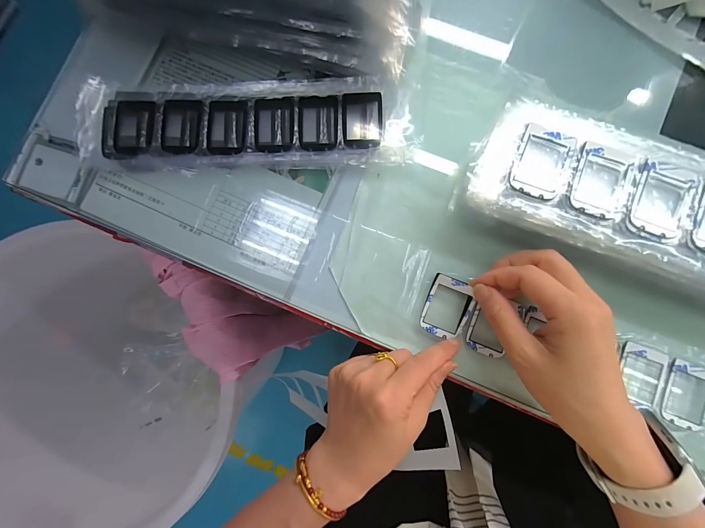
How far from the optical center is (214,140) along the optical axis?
278 millimetres

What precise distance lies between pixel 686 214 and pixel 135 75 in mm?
479

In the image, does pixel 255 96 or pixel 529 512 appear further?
pixel 529 512

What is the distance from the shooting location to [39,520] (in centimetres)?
53.0

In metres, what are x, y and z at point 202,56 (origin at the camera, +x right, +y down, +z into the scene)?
(-0.151, -0.209, 0.305)

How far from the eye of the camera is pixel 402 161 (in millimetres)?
277

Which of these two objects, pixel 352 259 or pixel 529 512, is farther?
pixel 529 512

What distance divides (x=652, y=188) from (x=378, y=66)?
233 mm

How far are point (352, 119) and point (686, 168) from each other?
0.249 metres

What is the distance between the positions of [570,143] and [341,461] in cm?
28.2

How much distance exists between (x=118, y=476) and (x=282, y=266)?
0.728 metres

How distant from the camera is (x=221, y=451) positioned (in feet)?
1.453

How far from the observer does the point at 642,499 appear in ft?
0.597

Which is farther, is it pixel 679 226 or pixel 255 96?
pixel 255 96

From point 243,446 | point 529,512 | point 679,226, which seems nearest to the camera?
point 679,226

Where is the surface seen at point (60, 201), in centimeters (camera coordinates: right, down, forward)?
(-27.7, -5.9, 28.8)

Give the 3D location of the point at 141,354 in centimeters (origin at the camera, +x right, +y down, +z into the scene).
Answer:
(-58.8, 25.2, 84.3)

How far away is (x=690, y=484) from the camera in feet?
0.573

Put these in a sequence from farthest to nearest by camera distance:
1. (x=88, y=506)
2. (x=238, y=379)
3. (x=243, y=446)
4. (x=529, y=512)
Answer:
(x=243, y=446)
(x=88, y=506)
(x=238, y=379)
(x=529, y=512)

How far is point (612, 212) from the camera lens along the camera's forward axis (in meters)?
0.208

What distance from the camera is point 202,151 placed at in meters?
0.277

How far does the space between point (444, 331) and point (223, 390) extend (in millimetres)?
350

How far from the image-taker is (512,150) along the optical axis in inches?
8.51
